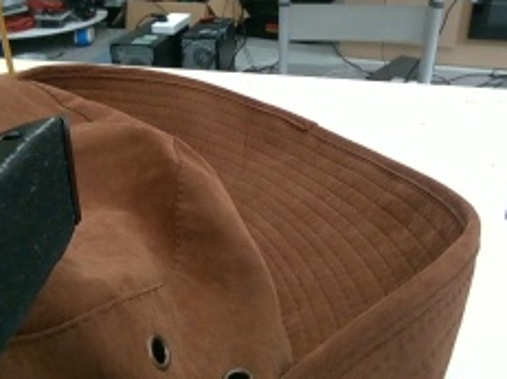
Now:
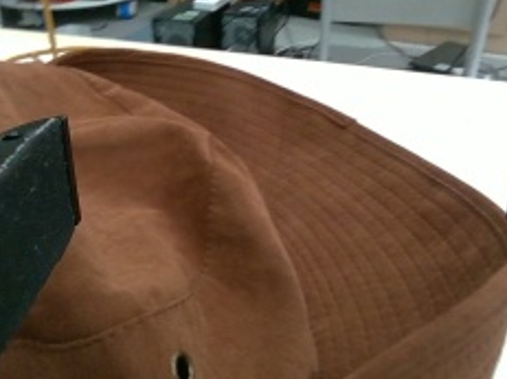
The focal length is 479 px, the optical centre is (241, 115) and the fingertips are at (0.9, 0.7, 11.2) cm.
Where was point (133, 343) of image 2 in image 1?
[108, 326]
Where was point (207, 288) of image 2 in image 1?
[179, 282]
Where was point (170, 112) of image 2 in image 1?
[134, 120]
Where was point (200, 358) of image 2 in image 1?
[176, 344]
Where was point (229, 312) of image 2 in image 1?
[201, 303]
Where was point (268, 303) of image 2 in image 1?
[239, 292]
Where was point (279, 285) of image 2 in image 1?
[249, 273]
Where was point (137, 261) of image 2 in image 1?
[108, 254]
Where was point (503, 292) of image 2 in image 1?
[459, 261]
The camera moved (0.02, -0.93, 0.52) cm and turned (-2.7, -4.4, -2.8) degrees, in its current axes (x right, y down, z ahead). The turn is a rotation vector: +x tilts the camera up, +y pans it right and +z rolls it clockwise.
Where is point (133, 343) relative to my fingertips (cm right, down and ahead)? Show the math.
Same point in image 1: (108, 326)
Lens distortion: small
Without the rotation = (108, 326) rotated by (2.7, 4.4, 2.8) degrees = (140, 290)
Disparity in y = 290 - 343 = -53 px
Pixels from centre = 290 - 115 = 175 px
Depth = (focal length * move down - pixels from centre * move ahead) / disparity = (479 * (-0.93) - 175 * 0.52) / (-53) = (-445.47 - 91) / (-53) = -536.47 / (-53) = 10.1 cm
Right of the camera = (x - centre x) * depth / focal length = (133 - 241) * 10.1 / 479 = -2.3 cm
Down from the camera = (y - centre y) * depth / focal length = (343 - 115) * 10.1 / 479 = 4.8 cm
From the fingertips = (right, down, depth) - fingertips = (-2.3, 4.8, 10.1) - (0.9, 0.7, 11.2) = (-3.2, 4.1, -1.1) cm
Is that point where the fingertips would close? no
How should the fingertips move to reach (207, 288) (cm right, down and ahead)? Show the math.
Same point in image 1: (179, 282)
Lens distortion: small
Without the rotation = (179, 282) rotated by (2.7, 4.4, 2.8) degrees = (209, 254)
Disparity in y = 254 - 288 = -34 px
Pixels from centre = 254 - 115 = 139 px
Depth = (focal length * move down - pixels from centre * move ahead) / disparity = (479 * (-0.93) - 139 * 0.52) / (-34) = (-445.47 - 72.28) / (-34) = -517.75 / (-34) = 15.2 cm
Right of the camera = (x - centre x) * depth / focal length = (207 - 241) * 15.2 / 479 = -1.1 cm
Down from the camera = (y - centre y) * depth / focal length = (288 - 115) * 15.2 / 479 = 5.5 cm
From the fingertips = (right, down, depth) - fingertips = (-1.1, 5.5, 15.2) - (0.9, 0.7, 11.2) = (-2.0, 4.8, 4.0) cm
Is that point where the fingertips would close? no
